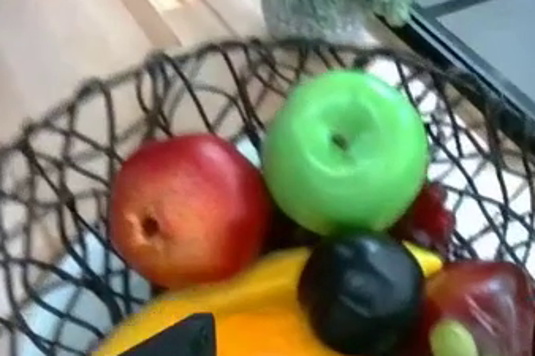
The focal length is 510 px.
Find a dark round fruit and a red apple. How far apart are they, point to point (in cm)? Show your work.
Dark round fruit: pixel (363, 293), depth ≈ 21.8 cm
Red apple: pixel (189, 209), depth ≈ 23.0 cm
Gap in the image plane ≈ 8.5 cm
Depth gap = 23.0 - 21.8 = 1.2 cm
Straight-line distance = √(gap in the image plane² + depth gap²) = √(8.5² + 1.2²) = 8.6 cm
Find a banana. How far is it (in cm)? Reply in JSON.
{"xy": [236, 339], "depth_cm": 24.0}
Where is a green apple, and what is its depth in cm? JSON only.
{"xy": [344, 146], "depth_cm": 23.8}
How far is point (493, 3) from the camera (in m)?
2.14
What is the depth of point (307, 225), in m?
0.25
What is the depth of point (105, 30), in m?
0.44
